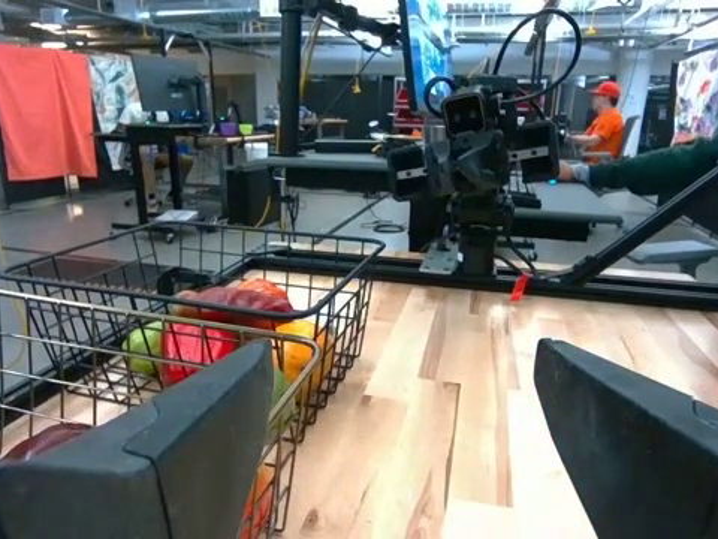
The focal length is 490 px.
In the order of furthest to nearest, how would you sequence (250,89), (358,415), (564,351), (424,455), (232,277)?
(250,89) → (232,277) → (358,415) → (424,455) → (564,351)

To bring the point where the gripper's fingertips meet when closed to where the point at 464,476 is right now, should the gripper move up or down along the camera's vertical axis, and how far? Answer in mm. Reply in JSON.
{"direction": "down", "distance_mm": 131}

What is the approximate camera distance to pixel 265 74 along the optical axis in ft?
17.10

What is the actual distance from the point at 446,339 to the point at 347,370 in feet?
0.45

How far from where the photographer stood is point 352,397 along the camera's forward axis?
1.476ft

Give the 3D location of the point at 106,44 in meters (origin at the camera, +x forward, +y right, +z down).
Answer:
(5.244, -2.728, -2.436)

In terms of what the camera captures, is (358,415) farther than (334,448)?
Yes

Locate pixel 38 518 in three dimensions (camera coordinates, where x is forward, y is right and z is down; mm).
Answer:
(40, -27, 21)

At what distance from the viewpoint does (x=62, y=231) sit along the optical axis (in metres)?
4.19

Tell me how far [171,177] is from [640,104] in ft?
14.97

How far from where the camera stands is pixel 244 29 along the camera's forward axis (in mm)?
5166

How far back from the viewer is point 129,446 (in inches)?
2.38

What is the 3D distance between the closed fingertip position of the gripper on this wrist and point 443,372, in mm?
401

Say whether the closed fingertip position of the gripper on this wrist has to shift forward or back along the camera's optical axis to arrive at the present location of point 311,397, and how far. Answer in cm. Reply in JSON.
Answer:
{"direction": "forward", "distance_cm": 32.8}

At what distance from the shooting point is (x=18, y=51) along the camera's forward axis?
15.590ft

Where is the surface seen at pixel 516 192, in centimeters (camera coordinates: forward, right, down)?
(102.4, 33.5, -16.3)

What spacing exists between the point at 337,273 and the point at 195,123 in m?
3.77

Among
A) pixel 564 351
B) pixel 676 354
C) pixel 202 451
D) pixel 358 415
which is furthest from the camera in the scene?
pixel 676 354

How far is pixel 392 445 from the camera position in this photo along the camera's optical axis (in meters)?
0.38

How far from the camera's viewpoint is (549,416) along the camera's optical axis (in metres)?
0.10

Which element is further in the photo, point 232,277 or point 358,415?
point 232,277

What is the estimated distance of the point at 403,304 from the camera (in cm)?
67.1

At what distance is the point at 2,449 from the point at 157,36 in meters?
5.82

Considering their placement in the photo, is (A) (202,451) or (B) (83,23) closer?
(A) (202,451)

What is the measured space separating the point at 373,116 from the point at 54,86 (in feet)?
10.81

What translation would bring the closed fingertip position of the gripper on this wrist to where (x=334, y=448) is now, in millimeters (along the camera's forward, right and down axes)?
(270, -30, 120)

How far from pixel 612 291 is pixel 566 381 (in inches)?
26.65
